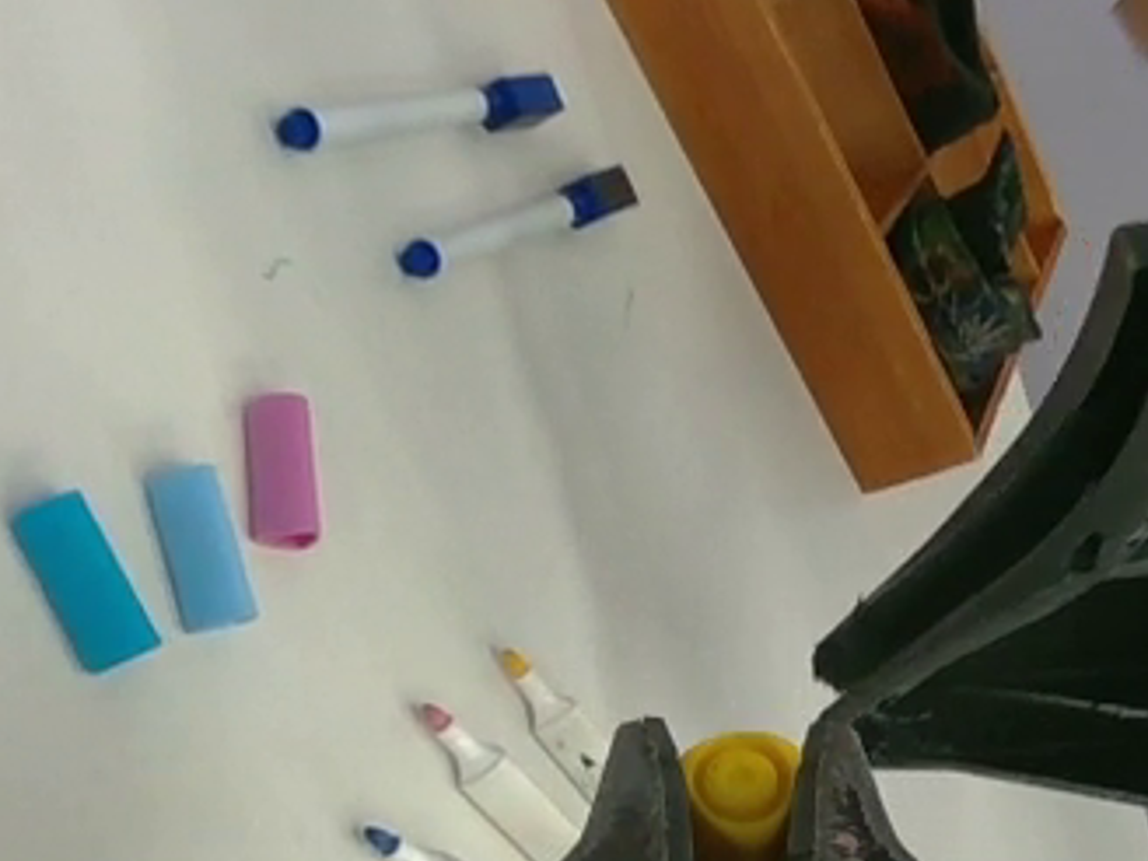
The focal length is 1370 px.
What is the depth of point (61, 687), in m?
0.23
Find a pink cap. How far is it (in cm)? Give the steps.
Pixel: (278, 421)
Opposite edges: (279, 393), (286, 547)
Size in the image = sqrt((286 - 279)**2 + (547 - 393)**2) = 154 px
Real size ~ 3.2 cm
Depth = focal length * real size / size in the image = 1370 * 3.2 / 154 = 28.5 cm
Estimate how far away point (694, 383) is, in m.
0.43
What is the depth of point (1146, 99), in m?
0.75
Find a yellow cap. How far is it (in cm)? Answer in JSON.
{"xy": [736, 771], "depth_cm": 12.8}
